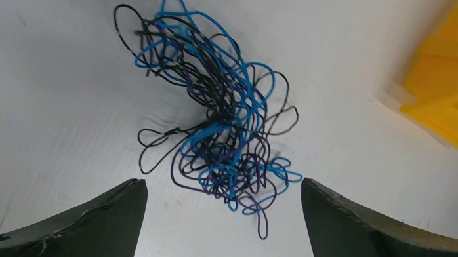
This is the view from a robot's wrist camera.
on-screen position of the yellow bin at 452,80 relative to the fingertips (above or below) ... above
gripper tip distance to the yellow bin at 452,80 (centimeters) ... 18.6
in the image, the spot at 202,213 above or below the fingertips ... below
